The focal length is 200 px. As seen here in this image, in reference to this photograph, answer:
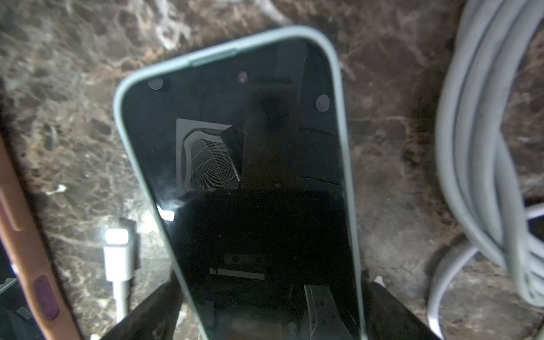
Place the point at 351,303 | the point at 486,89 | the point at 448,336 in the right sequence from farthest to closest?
1. the point at 448,336
2. the point at 351,303
3. the point at 486,89

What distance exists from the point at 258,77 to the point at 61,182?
0.291 feet

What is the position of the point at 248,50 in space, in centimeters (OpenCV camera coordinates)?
(-0.8, -3.8, 6.8)

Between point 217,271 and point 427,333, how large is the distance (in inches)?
2.94

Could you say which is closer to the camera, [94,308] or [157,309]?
[157,309]

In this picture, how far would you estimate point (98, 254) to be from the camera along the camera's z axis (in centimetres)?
8.7

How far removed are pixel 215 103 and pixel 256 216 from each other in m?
0.04

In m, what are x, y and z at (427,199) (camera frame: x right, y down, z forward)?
(0.067, 0.012, 0.087)

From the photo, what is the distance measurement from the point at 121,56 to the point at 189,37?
0.03 metres

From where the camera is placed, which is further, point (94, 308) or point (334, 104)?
point (94, 308)

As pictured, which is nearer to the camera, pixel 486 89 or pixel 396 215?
pixel 486 89

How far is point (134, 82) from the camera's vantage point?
6.9cm

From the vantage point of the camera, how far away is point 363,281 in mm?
91

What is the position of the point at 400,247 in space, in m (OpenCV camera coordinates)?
(0.060, 0.033, 0.092)

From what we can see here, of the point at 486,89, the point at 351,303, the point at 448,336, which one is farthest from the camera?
the point at 448,336

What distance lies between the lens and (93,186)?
0.262 ft

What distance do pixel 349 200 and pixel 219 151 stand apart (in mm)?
52

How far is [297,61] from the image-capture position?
0.225 feet

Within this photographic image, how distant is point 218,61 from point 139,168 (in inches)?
1.83

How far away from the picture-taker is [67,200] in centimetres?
8.1

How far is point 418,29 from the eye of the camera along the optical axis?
0.07 m

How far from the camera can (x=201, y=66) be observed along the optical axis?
2.73 inches

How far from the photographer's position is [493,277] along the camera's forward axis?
0.318 feet
